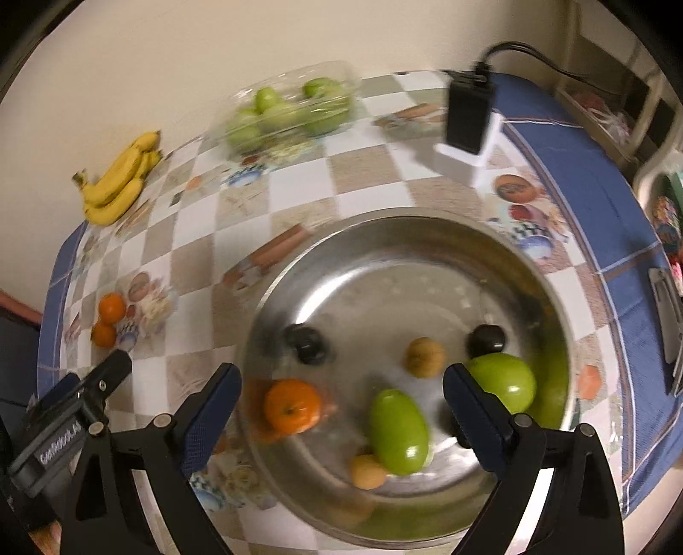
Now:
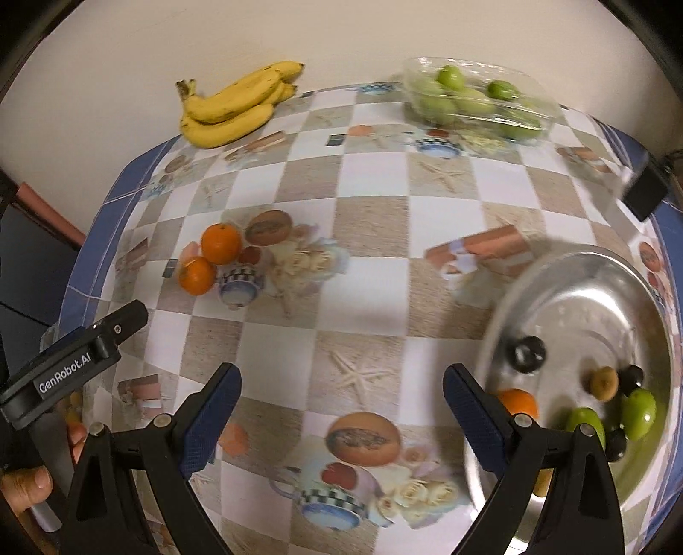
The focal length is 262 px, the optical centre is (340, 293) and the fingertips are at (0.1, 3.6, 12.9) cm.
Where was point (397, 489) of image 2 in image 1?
[233, 473]
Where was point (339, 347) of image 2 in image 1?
[177, 366]
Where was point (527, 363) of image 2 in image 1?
[299, 353]
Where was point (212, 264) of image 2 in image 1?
[111, 324]
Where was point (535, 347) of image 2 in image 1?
[300, 337]
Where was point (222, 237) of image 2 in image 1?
[111, 304]
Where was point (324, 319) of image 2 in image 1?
[168, 347]
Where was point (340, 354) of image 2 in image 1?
[179, 371]
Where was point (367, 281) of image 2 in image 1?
[188, 312]
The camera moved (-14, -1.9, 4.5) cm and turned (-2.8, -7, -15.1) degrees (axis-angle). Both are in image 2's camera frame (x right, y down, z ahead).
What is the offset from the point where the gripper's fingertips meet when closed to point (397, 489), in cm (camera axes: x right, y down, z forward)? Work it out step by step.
In image 1: (233, 473)
Lens distortion: too large to triangulate
Estimated depth ≈ 14.0 cm
Right of the camera ≈ 3.9 cm
Down from the camera ≈ 13.5 cm
From the fingertips = (right, down, depth) - fingertips = (3.9, 13.5, 14.0) - (0.1, 3.6, 12.9) = (3.8, 9.9, 1.1) cm
If I closed now, would that point be between the fingertips? no
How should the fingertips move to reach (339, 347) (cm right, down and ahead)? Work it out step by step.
In image 1: (177, 366)
Lens distortion: too large to triangulate
Estimated depth ≈ 18.8 cm
Right of the camera = (x - centre x) · depth / focal length = (339 - 340) · 18.8 / 262 = -0.1 cm
Down from the camera = (y - centre y) · depth / focal length = (347 - 293) · 18.8 / 262 = 3.9 cm
From the fingertips = (right, down, depth) - fingertips = (-0.1, 3.9, 18.8) - (0.1, 3.6, 12.9) = (-0.2, 0.3, 5.9) cm
If I closed now, would that point be between the fingertips? no
